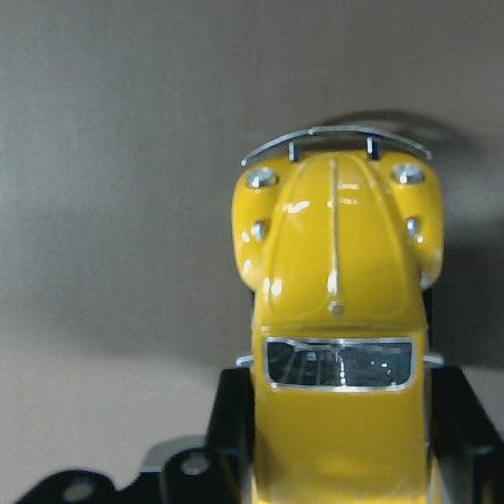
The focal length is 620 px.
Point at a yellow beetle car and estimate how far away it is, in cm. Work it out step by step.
Pixel: (336, 204)
Endpoints: (254, 314), (424, 314)
Size in the image = 424 − 254 = 170 px
Physical size ≈ 3.5 cm
Depth = focal length × physical size / size in the image = 620 × 3.5 / 170 = 12.8 cm
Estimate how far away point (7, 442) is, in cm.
18.2
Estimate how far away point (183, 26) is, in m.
0.154
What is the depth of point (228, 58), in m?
0.155
